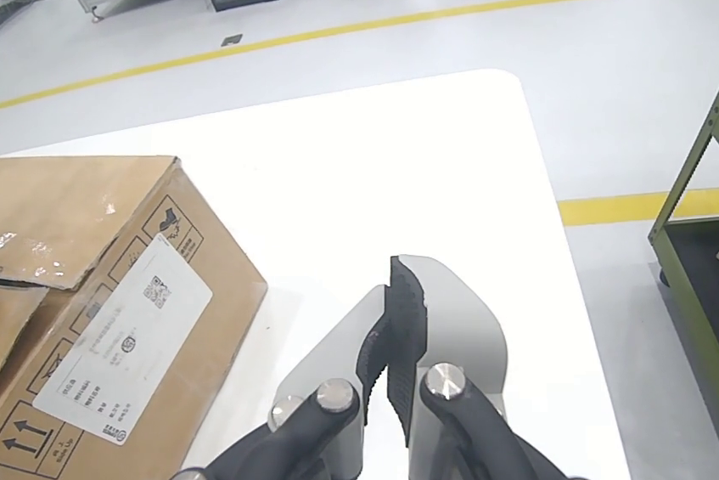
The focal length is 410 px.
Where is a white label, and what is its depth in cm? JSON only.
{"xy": [107, 379], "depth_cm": 25.1}
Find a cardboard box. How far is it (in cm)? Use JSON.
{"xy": [107, 276], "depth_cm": 24.4}
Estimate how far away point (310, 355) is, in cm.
10.1
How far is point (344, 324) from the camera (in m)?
0.11
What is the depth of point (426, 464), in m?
0.09
